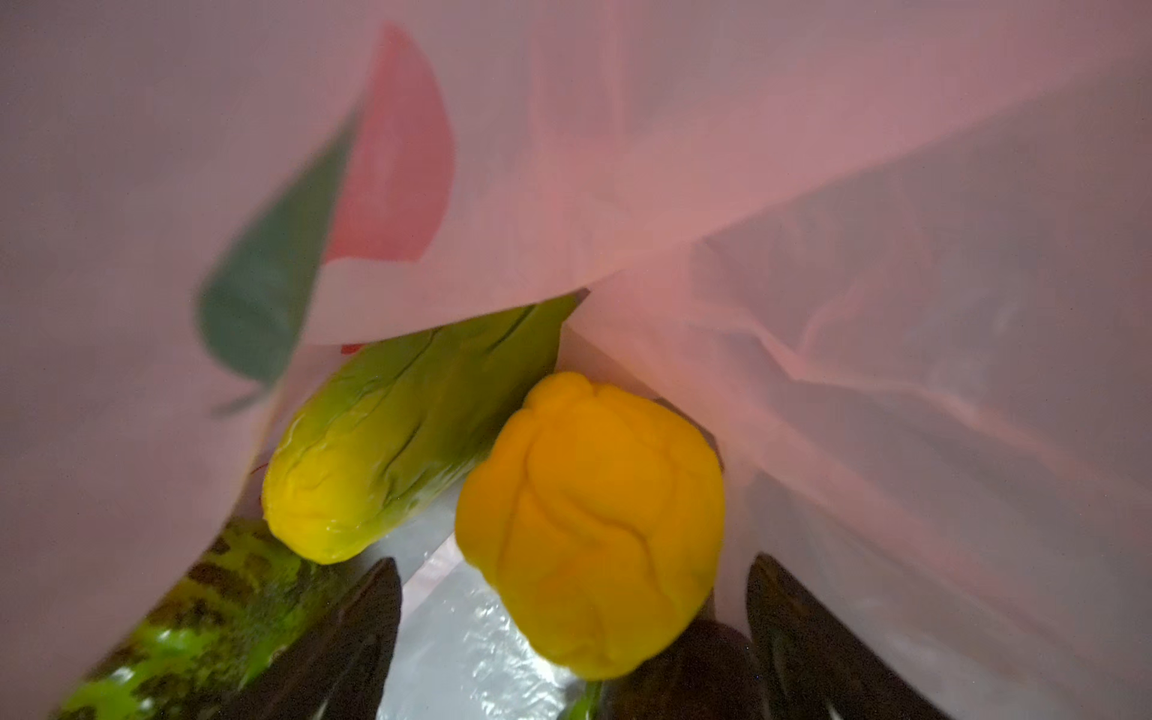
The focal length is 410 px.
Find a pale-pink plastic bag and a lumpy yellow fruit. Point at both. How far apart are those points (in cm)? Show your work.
Pale-pink plastic bag: pixel (957, 258), depth ≈ 13.6 cm
Lumpy yellow fruit: pixel (578, 446), depth ≈ 10.5 cm
Difference across the image ≈ 13.9 cm
Depth difference = 13.6 − 10.5 = 3.1 cm
Distance = √(difference across the image² + depth difference²) = √(13.9² + 3.1²) = 14.2 cm
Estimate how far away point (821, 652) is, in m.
0.07
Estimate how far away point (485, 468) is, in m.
0.11
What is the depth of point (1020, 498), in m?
0.13
